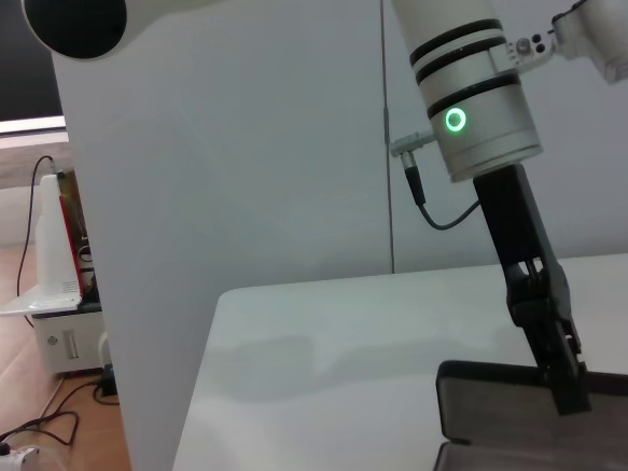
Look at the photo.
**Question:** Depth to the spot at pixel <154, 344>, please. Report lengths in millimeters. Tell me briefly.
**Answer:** It's 878 mm away.

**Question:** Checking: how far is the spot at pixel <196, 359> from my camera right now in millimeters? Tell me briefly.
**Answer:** That's 889 mm.

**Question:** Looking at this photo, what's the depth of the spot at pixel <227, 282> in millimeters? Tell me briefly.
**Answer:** Roughly 858 mm.

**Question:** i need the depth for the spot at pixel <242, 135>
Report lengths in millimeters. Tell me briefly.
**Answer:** 807 mm or so.

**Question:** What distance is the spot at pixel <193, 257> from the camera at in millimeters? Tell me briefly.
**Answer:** 845 mm, roughly.

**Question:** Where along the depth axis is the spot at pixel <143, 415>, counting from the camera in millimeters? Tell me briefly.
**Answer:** Approximately 911 mm.

